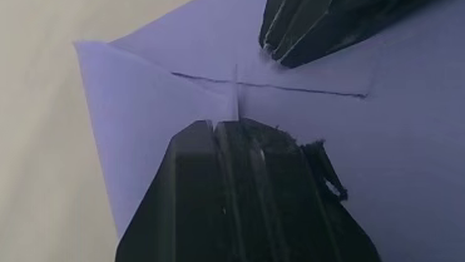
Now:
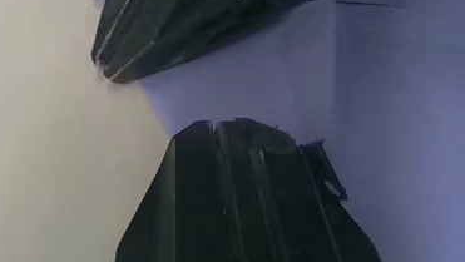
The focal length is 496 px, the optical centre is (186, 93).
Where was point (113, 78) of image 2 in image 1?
moved
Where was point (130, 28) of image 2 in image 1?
moved
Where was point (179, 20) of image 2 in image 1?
moved
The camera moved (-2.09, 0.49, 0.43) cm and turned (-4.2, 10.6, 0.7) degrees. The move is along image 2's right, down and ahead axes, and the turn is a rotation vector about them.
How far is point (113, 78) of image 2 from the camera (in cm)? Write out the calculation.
In image 1: it moved, so can't triangulate
Depth ~ 9.5 cm
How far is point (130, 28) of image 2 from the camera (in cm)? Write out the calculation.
In image 1: it moved, so can't triangulate
Depth ~ 8.8 cm
